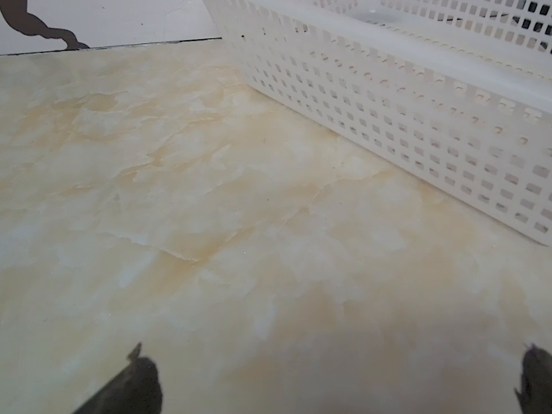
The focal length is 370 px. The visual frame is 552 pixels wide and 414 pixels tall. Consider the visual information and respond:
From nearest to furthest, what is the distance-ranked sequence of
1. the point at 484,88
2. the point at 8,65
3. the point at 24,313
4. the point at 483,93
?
1. the point at 484,88
2. the point at 483,93
3. the point at 24,313
4. the point at 8,65

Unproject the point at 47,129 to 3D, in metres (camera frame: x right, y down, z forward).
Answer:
(-0.181, -0.062, 0.335)

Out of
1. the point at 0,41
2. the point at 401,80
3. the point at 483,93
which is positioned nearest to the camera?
the point at 483,93

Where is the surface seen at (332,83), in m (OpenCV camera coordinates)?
(0.036, -0.073, 0.223)

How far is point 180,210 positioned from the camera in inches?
10.09

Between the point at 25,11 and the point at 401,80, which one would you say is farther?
the point at 25,11

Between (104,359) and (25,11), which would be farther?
(25,11)

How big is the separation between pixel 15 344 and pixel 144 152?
0.134m

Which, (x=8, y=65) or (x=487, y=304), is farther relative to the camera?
(x=8, y=65)

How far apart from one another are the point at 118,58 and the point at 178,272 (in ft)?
0.898

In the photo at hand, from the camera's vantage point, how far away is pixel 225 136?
0.299 meters

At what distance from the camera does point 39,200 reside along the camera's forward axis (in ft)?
0.923

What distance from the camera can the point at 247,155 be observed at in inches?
11.01

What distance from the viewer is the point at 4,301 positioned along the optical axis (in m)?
0.234

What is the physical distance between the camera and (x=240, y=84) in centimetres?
34.4

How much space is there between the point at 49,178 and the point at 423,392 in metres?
0.276

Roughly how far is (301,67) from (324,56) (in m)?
0.033

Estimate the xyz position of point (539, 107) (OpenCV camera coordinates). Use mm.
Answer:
(94, -33, 116)

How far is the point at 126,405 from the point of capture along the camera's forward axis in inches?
3.65

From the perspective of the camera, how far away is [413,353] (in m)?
0.174

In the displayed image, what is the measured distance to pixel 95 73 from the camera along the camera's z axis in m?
0.390

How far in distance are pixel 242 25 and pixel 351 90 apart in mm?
95

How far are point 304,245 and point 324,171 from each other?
59 millimetres
